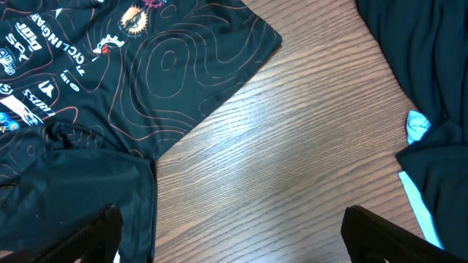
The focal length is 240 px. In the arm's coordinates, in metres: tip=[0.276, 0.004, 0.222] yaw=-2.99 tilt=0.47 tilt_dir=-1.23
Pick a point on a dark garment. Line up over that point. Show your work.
Dark garment: pixel (418, 28)
Where the gripper would land: (248, 160)
Offset right in the image ≈ 0.201 m
Offset up in the image ≈ 0.161 m
Image right, in the arm's axes = (cos(yaw), sin(yaw)) = (cos(-2.99), sin(-2.99)) = (-0.989, -0.151)
Image up, in the arm's axes = (-sin(yaw), cos(yaw)) = (0.151, -0.989)
Move = offset right × image right + offset up × image up = 0.201 × (-0.989, -0.151) + 0.161 × (0.151, -0.989) = (-0.174, -0.190) m
Target = tip + move = (0.276, 0.004) + (-0.174, -0.190) = (0.102, -0.186) m
Length of the move = √((-0.174)² + (-0.190)²) = 0.258 m
Lined up to begin with (within 0.02 m)? 0.258 ≥ 0.02, so no
